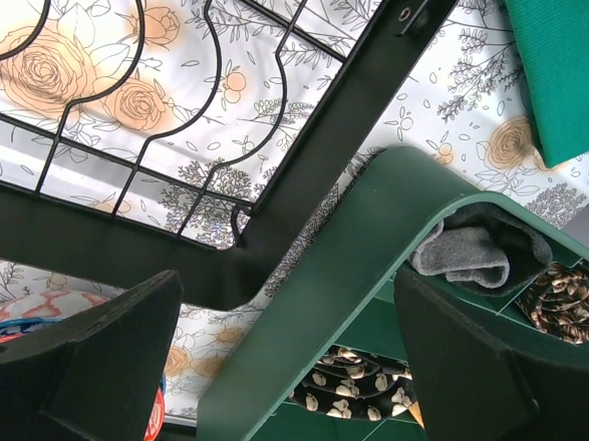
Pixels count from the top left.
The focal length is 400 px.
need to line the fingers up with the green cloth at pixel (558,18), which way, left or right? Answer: Right
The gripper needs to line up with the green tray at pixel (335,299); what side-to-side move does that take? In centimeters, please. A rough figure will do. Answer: Right 3 cm
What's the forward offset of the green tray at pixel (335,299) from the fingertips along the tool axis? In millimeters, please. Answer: Approximately 28 mm
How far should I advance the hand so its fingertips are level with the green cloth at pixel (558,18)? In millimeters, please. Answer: Approximately 119 mm
